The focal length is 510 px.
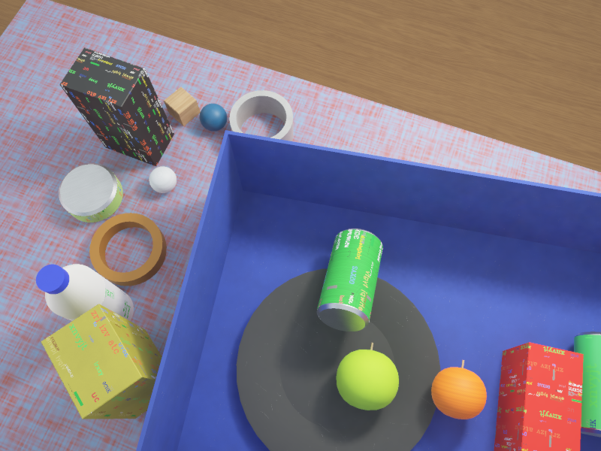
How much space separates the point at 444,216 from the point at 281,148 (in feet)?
0.856

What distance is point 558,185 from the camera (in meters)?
0.787

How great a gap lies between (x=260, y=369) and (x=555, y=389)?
35.8 cm

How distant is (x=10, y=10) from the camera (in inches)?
73.93

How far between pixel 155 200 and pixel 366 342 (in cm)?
37.6

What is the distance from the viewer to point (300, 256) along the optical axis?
74.5 cm

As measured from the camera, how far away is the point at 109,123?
0.713m

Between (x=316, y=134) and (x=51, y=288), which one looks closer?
(x=51, y=288)

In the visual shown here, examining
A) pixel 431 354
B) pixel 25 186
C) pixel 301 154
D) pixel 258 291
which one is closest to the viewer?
pixel 301 154

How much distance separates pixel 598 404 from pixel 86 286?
619 millimetres

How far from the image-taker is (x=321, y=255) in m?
0.746

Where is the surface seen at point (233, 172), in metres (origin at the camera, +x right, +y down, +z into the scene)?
(-0.090, -0.071, 0.693)

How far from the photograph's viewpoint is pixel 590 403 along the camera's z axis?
624mm

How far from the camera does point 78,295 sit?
576 mm

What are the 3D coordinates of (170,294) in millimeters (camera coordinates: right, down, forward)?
(-185, 97, 730)

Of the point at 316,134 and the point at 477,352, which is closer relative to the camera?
the point at 477,352

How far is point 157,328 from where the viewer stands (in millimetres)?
713
